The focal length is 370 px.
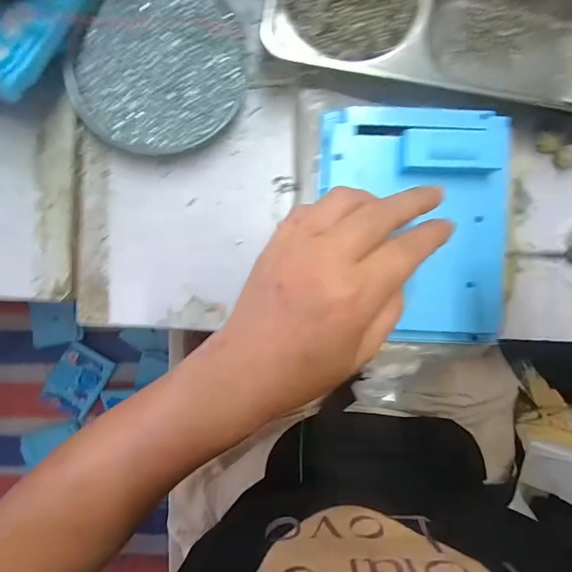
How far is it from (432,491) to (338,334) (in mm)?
257

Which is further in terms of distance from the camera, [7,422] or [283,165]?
[7,422]

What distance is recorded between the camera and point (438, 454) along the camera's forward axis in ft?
1.145

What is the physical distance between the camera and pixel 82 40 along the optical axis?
10.55 inches

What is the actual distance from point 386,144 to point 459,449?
274 mm

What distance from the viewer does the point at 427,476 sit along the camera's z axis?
1.139 ft

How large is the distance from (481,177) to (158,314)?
0.263 metres

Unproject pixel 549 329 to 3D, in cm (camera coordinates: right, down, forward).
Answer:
(21.8, 3.5, 31.4)

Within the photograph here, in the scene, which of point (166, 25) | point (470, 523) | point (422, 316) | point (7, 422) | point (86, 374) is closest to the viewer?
point (422, 316)

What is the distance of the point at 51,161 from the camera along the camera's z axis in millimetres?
287

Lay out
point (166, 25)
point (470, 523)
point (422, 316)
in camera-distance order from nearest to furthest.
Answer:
point (422, 316) < point (166, 25) < point (470, 523)

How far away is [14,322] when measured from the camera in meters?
1.188

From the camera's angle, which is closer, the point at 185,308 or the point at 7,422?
the point at 185,308

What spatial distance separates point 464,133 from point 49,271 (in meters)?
0.325

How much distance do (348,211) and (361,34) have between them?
16.3 centimetres

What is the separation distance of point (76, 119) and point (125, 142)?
45 mm

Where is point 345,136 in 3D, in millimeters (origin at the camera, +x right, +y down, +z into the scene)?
(40, -102, 247)

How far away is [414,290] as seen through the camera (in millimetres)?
249

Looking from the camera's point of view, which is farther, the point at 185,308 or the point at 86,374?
the point at 86,374

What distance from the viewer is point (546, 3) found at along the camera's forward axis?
320 mm

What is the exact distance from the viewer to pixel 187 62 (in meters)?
0.284

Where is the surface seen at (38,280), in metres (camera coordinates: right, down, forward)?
(-0.201, -0.005, 0.291)

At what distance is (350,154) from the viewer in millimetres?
247
